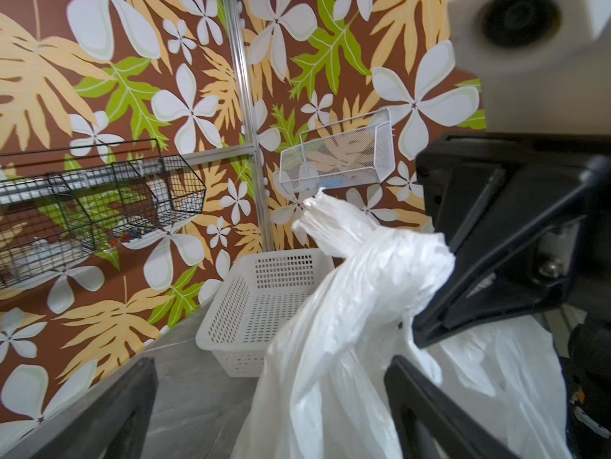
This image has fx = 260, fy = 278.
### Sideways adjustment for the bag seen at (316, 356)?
right by 1.7 centimetres

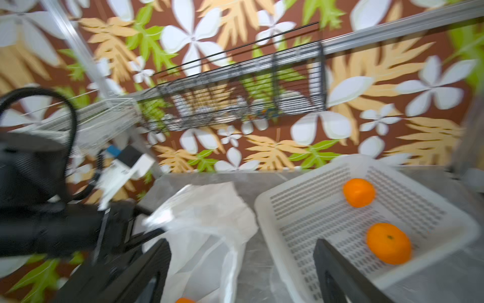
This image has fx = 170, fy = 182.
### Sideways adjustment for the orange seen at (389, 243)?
right by 30.3 centimetres

